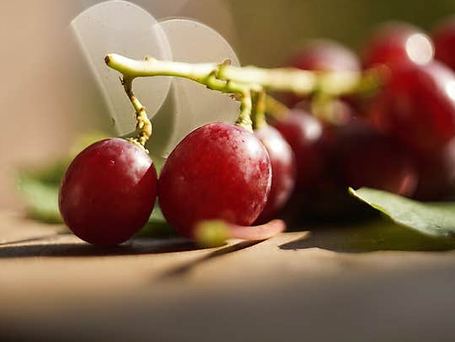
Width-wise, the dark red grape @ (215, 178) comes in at 22 mm.
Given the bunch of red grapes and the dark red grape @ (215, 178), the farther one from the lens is the bunch of red grapes.
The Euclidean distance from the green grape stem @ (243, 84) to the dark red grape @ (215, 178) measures 28 mm.
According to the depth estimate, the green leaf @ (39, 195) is 243 mm from the camera.
